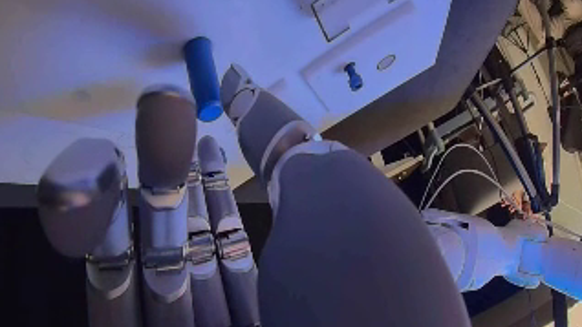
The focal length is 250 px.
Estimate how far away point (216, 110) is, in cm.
12.2
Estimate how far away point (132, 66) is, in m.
0.13
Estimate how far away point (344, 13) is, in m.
0.14
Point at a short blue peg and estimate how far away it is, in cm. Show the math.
Location: (200, 79)
Edge pixels: (195, 39), (212, 121)
Size in pixels = sqrt((212 - 195)^2 + (121 - 39)^2) = 84 px
Physical size ≈ 4.3 cm
Depth = focal length * physical size / size in pixels = 250 * 4.3 / 84 = 12.8 cm
